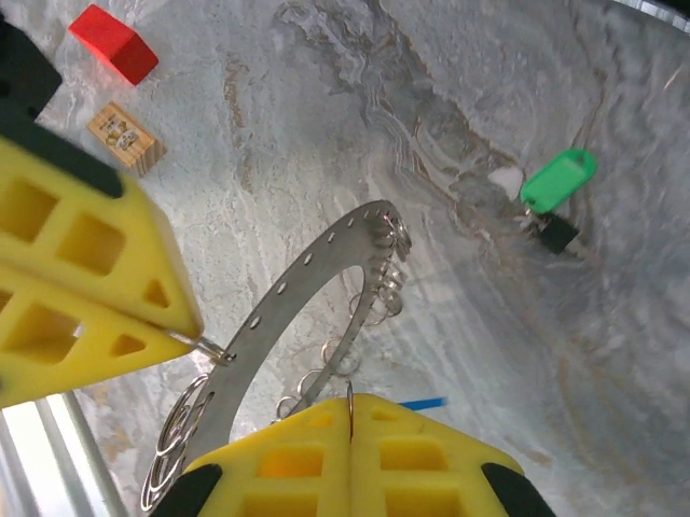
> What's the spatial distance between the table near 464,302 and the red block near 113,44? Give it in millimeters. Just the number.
309
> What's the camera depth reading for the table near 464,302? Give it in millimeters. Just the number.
234
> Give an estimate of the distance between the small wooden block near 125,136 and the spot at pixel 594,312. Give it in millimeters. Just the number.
323
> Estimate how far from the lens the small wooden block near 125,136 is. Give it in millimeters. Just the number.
302
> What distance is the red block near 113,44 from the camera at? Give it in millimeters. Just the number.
309
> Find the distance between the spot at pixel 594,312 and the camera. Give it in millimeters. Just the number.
219
